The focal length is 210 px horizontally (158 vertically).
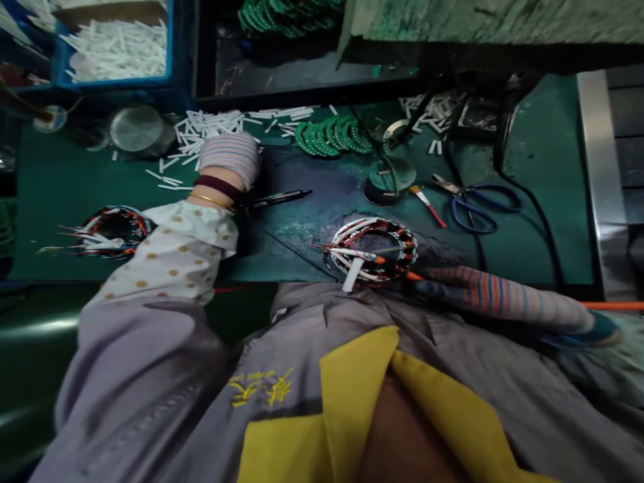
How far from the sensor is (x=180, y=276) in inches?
10.11

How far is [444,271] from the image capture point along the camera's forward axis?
0.840 ft

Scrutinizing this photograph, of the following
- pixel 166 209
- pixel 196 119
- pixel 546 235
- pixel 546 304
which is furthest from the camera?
pixel 196 119

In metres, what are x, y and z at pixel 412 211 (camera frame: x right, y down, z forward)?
(0.146, -0.063, 0.343)

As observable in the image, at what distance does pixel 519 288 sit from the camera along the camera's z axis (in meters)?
0.223

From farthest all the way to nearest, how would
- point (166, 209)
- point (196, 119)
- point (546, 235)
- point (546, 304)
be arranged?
1. point (196, 119)
2. point (546, 235)
3. point (166, 209)
4. point (546, 304)

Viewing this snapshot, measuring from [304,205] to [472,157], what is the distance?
0.288m

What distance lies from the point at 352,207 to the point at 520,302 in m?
0.257

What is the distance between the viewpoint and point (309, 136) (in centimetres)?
34.5

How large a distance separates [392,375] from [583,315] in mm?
199

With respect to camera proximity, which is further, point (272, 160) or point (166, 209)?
point (272, 160)

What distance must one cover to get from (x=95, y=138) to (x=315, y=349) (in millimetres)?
629

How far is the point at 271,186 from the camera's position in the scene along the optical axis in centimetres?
37.2

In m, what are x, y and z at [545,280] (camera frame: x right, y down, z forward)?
(0.342, 0.079, 0.327)

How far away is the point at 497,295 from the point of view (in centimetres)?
22.1

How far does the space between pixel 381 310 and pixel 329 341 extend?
106 millimetres

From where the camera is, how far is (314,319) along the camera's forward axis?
23.5 centimetres

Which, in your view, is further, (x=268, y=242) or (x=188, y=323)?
(x=268, y=242)

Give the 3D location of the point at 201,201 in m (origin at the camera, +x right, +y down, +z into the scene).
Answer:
(-0.149, -0.066, 0.262)

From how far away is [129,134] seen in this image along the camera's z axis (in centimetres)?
37.1

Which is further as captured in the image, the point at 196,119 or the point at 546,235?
the point at 196,119

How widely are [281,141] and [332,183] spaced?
0.134 m

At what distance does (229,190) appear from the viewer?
10.80 inches
